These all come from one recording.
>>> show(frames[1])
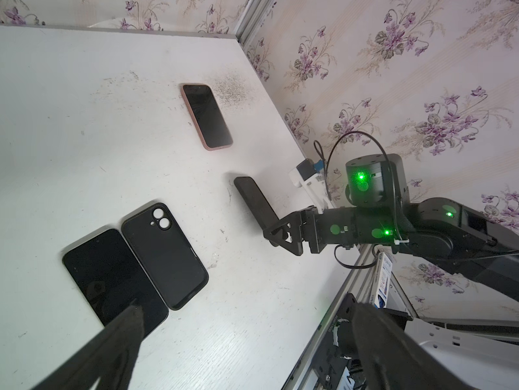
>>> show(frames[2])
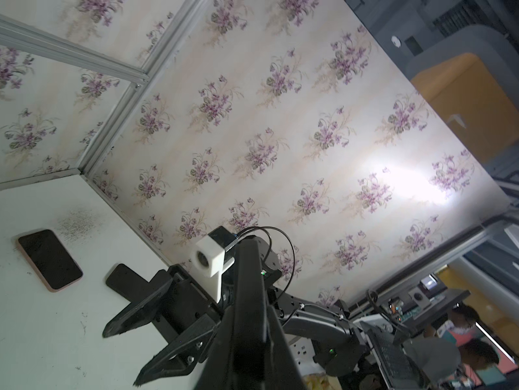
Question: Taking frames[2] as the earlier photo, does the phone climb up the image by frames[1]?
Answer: Yes.

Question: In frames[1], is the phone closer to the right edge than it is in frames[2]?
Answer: Yes.

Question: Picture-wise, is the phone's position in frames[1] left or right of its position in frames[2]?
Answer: Right.

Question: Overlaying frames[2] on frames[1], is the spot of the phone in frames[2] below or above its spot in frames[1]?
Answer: Below.

